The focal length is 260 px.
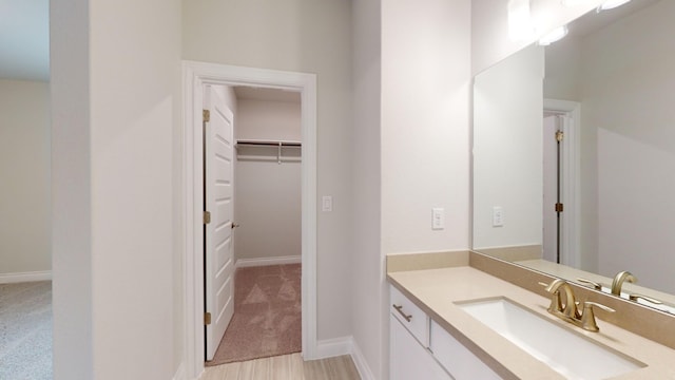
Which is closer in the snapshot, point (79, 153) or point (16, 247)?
point (79, 153)

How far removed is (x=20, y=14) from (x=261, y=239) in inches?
136

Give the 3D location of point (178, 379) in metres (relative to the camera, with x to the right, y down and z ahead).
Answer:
(-1.02, 1.22, 1.65)

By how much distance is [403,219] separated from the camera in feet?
4.83

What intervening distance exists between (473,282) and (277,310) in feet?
6.96

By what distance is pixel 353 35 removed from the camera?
1.97 m

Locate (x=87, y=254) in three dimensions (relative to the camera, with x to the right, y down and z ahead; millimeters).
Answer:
(-841, 218, 861)

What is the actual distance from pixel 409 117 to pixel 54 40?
148 cm

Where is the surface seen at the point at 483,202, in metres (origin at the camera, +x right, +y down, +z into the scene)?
(0.86, 0.07, 1.52)

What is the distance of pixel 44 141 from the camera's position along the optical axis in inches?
135

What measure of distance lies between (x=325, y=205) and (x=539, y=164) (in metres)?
1.34

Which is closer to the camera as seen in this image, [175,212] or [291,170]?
[175,212]

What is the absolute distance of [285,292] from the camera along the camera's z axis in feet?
10.6

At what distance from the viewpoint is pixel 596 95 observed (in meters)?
1.03

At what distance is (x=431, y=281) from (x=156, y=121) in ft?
5.52

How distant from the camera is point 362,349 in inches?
71.0

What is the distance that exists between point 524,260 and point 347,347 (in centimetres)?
145

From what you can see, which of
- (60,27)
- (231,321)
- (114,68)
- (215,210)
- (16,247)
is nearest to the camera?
(60,27)

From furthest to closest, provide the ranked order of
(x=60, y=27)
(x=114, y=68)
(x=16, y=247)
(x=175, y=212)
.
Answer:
(x=16, y=247) > (x=175, y=212) > (x=114, y=68) > (x=60, y=27)

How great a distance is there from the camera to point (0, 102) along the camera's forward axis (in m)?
3.29

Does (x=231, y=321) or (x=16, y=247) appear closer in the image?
(x=231, y=321)

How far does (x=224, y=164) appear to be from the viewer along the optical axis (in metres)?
2.27

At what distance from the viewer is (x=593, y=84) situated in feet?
3.41
